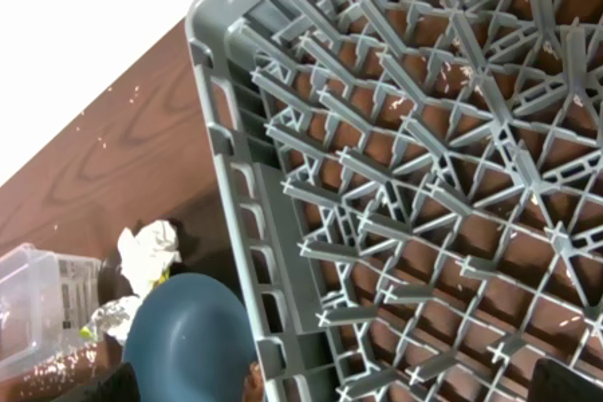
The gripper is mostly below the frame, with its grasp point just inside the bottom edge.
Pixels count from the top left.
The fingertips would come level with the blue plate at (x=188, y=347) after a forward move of 32.2 centimeters.
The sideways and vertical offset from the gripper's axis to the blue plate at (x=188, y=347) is 17.1 centimeters left and 24.4 centimeters down.
